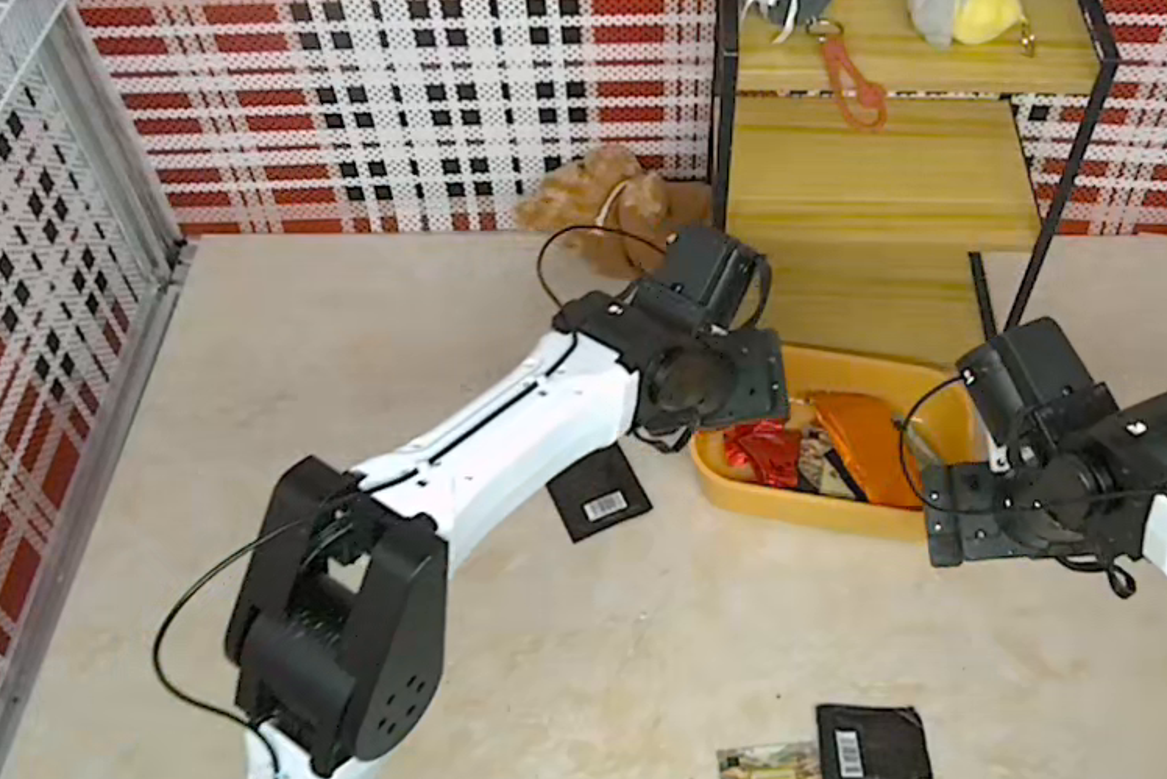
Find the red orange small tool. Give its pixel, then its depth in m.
(861, 102), 0.862 m
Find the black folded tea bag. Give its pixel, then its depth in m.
(871, 753), 0.885 m
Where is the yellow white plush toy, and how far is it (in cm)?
(952, 3), 86.6 cm
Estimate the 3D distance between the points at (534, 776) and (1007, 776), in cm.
36.5
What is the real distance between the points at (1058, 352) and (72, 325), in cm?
92.9
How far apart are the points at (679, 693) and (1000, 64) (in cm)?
55.9
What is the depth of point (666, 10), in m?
1.081
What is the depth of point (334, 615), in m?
0.561
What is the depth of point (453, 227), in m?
1.299
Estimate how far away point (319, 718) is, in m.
0.543
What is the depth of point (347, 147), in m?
1.211
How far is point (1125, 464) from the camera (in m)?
0.570
